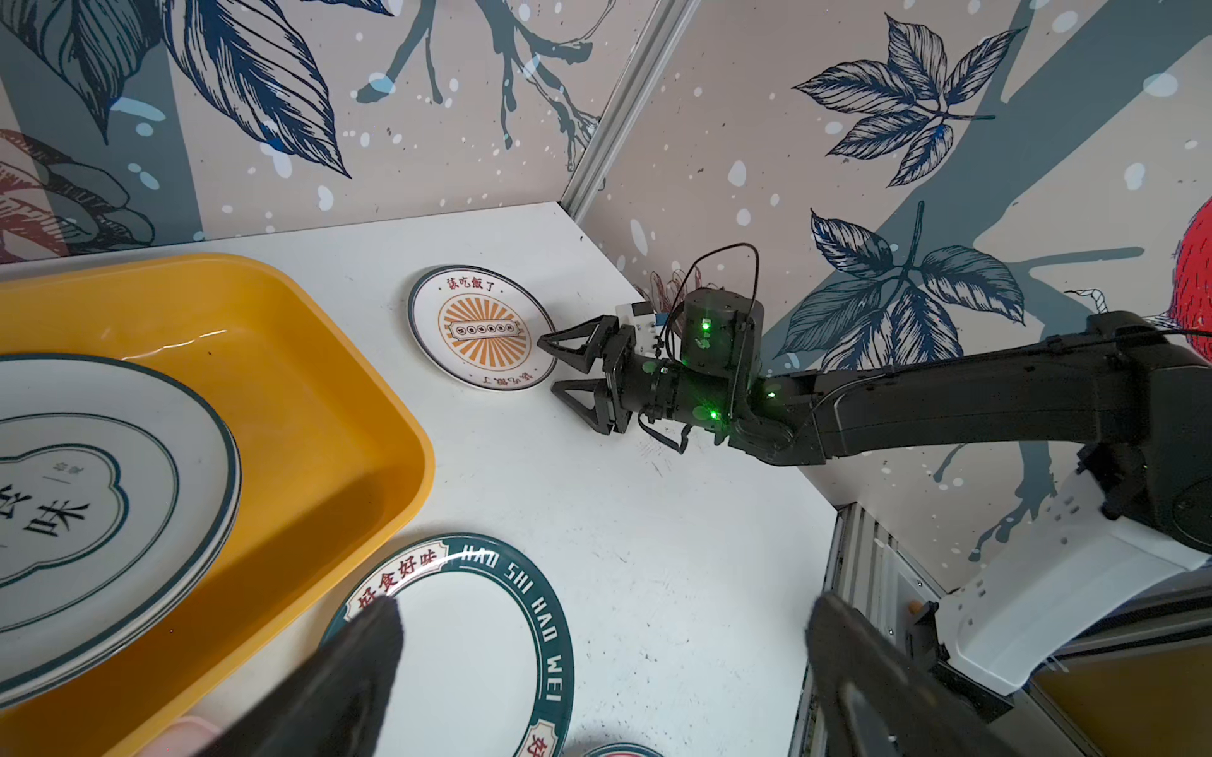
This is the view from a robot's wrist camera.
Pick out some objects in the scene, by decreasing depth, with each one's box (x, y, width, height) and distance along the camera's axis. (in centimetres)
- white plate: [408, 266, 148, 125], 51.0 cm
- yellow plastic bin: [0, 255, 434, 502], 34.3 cm
- white plate: [321, 534, 253, 223], 31.8 cm

